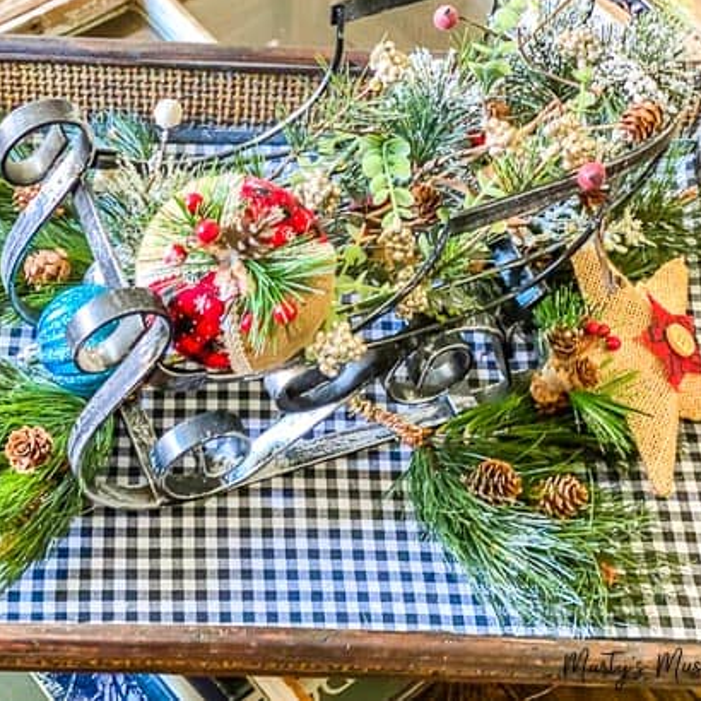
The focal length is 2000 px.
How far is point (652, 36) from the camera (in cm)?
106.6
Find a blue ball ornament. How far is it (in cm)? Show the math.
Position in the image: (62, 347)
Edges: (65, 289), (72, 392)
Apparent span = sqrt((72 - 65)^2 + (392 - 289)^2) = 103 px
Actual span ≈ 5.5 cm
Depth = focal length * actual span / apparent span = 2000 * 5.5 / 103 = 106.8 cm
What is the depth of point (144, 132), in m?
1.169
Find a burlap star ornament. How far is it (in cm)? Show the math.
Position in the image: (655, 358)
Edges: (592, 243), (674, 488)
Apparent span = sqrt((674 - 592)^2 + (488 - 243)^2) = 258 px
Actual span ≈ 14.5 cm
Depth = focal length * actual span / apparent span = 2000 * 14.5 / 258 = 112.4 cm
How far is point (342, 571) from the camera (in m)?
1.058
